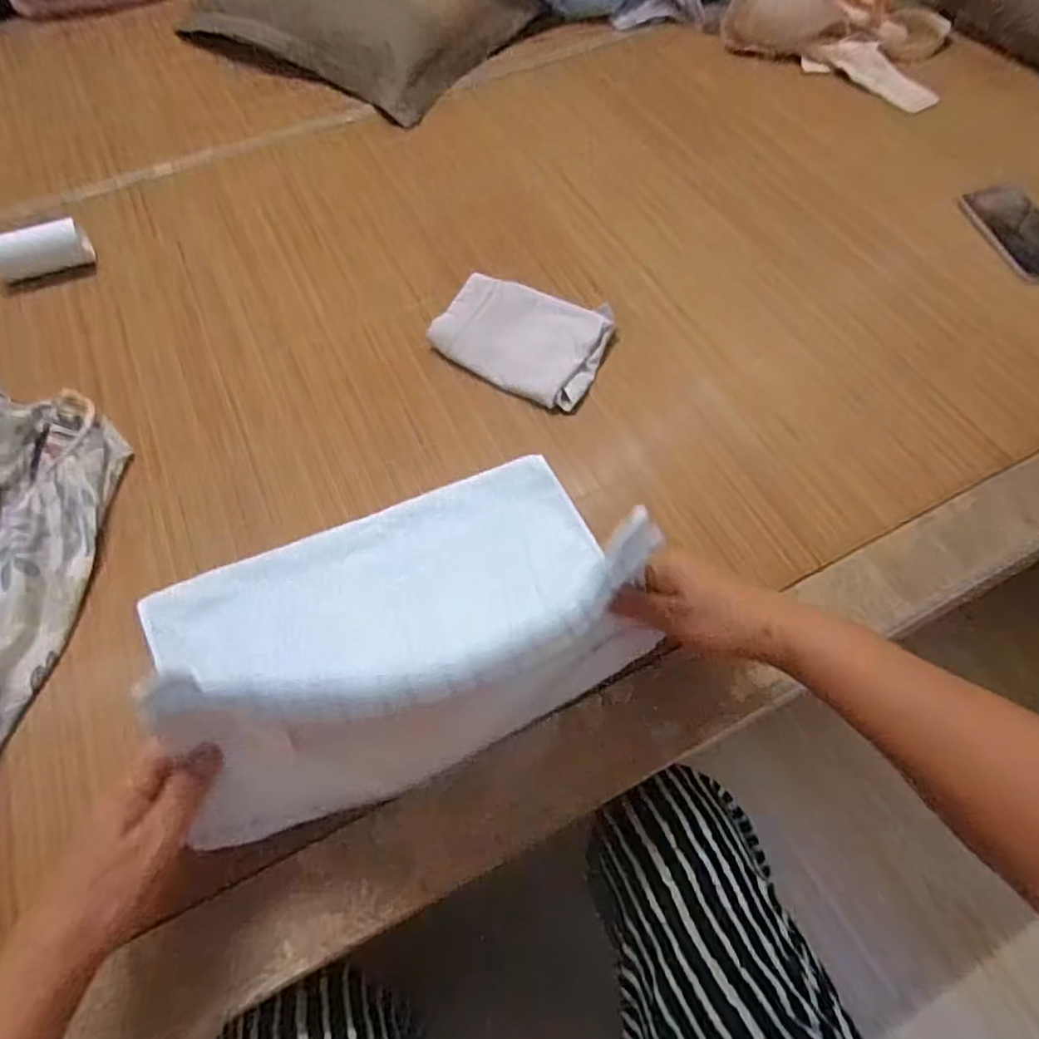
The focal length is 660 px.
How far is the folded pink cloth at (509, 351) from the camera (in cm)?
64.6
